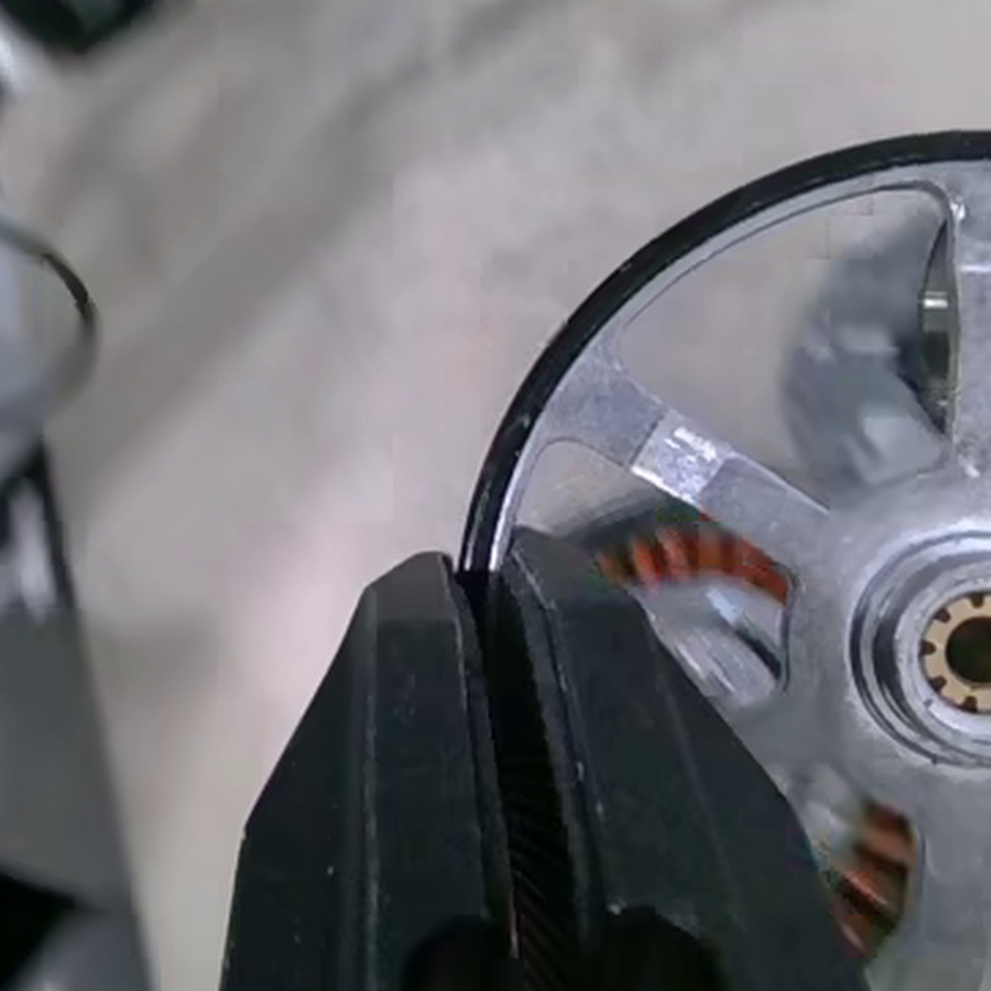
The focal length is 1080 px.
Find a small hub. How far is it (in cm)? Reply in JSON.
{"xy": [984, 642], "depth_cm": 9.2}
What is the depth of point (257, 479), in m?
0.320
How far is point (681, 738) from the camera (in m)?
0.067
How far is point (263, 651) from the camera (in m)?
0.284
